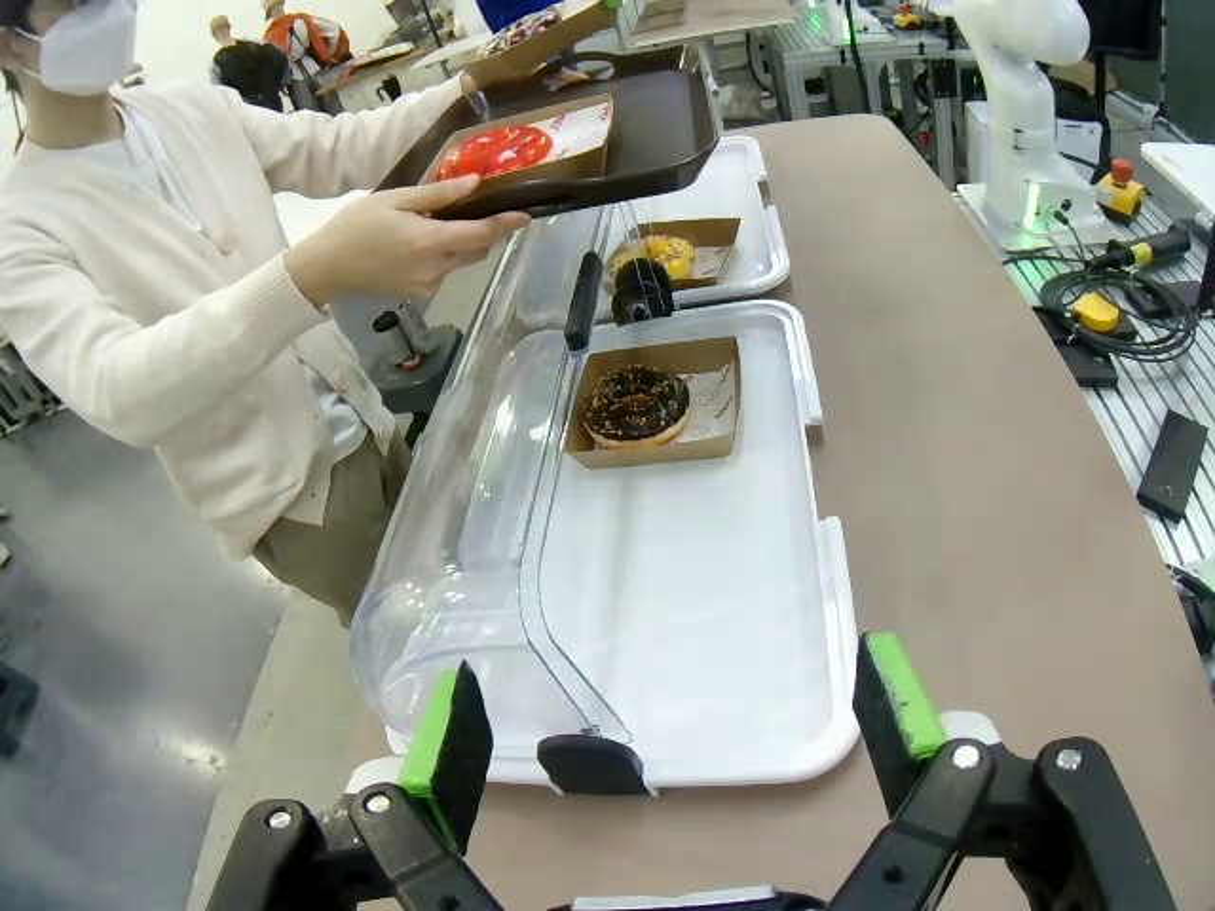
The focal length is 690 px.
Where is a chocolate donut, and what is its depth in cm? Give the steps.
Location: (638, 403)
Edge pixels: (583, 406), (688, 406)
Size in the image = 688 - 583 = 105 px
True size ≈ 9.1 cm
Depth = focal length * true size / size in the image = 690 * 9.1 / 105 = 59.8 cm
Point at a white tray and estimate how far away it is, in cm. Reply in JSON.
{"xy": [731, 185], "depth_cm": 87.9}
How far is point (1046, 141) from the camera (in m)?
0.80
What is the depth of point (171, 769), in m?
1.50
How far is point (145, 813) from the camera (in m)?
1.41
